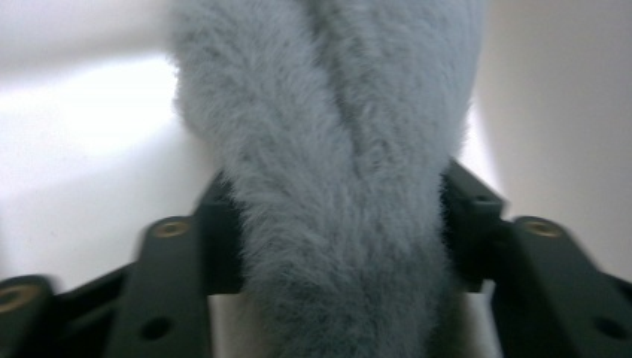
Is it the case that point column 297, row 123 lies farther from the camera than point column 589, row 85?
no

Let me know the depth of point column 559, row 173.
Roughly 188 mm.

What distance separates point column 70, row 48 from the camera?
Close to 122 mm.

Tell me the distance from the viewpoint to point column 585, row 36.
Its depth is about 205 mm.

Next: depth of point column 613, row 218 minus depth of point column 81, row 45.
Around 75 mm deeper.

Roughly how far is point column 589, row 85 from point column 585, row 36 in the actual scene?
32 mm or so.

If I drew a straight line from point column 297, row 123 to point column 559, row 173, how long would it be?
roughly 183 mm

